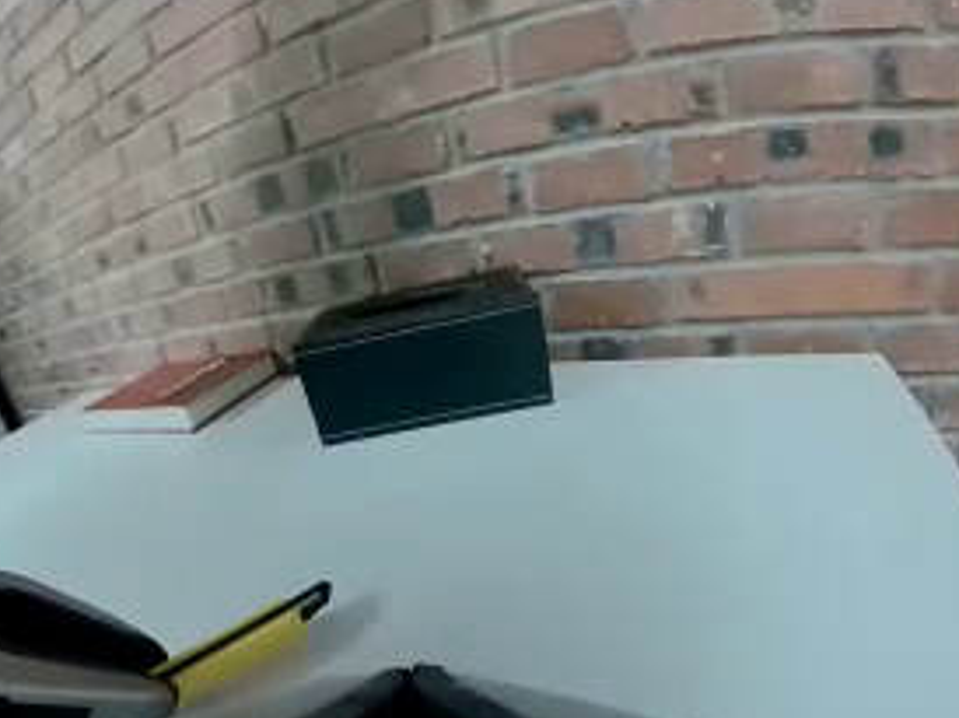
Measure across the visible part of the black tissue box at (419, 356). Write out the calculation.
Physical size ≈ 19.4 cm
Endpoints: (303, 378), (544, 333)
Apparent size = √((544 − 303)² + (378 − 333)²) = 245 px
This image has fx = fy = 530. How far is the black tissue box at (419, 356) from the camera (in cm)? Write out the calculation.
Depth = focal length × physical size / apparent size = 530 × 19.4 / 245 = 42.0 cm
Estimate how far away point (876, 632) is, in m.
0.169
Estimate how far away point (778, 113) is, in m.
0.344
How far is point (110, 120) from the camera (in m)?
0.614
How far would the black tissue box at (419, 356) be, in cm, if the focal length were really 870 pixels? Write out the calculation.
Depth = focal length × physical size / apparent size = 870 × 19.4 / 245 = 68.9 cm
